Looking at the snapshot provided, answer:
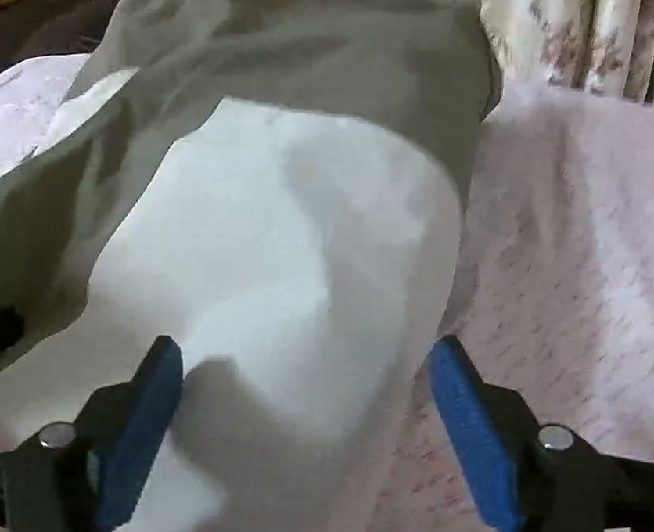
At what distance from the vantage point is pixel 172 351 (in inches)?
4.36

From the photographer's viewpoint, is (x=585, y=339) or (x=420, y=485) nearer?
(x=420, y=485)

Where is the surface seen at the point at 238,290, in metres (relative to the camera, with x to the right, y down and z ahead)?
(-0.026, 0.007, 0.142)

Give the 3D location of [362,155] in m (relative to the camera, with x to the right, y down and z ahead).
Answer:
(0.014, -0.042, 0.182)

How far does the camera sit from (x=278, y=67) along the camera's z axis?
8.42 inches

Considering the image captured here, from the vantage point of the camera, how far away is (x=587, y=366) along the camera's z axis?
219 millimetres

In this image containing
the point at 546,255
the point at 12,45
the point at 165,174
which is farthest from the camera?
the point at 12,45

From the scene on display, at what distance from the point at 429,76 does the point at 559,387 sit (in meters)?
0.168

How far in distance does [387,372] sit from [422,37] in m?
0.195

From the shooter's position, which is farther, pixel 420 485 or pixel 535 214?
pixel 535 214

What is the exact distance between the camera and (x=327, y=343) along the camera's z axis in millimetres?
128

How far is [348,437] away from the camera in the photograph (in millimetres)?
118

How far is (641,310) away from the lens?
0.792 ft

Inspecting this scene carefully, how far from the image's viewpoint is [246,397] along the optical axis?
0.119m

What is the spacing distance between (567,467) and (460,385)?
0.034m

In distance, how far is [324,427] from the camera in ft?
0.386

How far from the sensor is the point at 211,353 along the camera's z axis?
12.8 centimetres

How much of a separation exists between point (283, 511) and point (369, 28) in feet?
0.764

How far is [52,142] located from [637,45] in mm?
594

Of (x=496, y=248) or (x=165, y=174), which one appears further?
(x=496, y=248)

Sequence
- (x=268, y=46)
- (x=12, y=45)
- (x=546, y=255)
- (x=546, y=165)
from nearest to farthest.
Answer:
(x=268, y=46) < (x=546, y=255) < (x=546, y=165) < (x=12, y=45)

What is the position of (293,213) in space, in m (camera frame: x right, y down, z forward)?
(-0.011, -0.017, 0.157)
